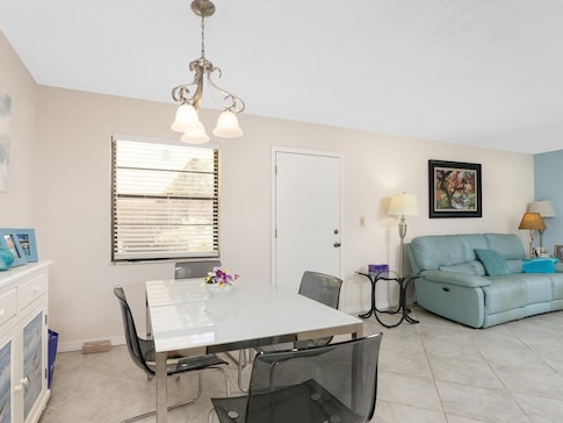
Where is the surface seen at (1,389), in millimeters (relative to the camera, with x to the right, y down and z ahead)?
(-1190, 756, 1158)

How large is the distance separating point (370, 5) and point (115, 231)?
2.73 m

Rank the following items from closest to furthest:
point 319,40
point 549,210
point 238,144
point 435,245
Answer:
1. point 319,40
2. point 238,144
3. point 435,245
4. point 549,210

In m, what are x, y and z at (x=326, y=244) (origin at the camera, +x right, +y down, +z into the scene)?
(0.56, 0.43, 3.91)

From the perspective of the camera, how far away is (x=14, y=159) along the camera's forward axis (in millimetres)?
2086

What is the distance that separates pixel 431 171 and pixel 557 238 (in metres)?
2.76

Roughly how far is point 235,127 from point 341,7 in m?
0.94

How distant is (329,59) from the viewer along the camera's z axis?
240 cm

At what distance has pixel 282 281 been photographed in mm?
3593

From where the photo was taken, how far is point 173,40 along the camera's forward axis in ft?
6.72

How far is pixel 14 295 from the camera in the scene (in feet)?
4.29

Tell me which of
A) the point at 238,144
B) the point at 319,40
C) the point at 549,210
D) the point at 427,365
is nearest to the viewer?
the point at 319,40

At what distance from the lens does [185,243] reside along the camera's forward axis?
3100 millimetres

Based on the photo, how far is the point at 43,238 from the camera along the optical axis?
254cm

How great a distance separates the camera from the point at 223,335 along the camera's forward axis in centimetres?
119

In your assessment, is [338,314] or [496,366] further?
[496,366]

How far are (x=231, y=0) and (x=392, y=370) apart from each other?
2.87 metres

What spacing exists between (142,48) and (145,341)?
203 centimetres

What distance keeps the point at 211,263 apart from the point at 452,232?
3.97m

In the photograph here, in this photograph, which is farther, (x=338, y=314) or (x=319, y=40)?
(x=319, y=40)

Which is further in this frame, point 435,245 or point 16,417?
point 435,245

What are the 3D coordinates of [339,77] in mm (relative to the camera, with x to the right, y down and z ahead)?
(484, -1155, 2690)

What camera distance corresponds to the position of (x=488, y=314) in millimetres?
3502
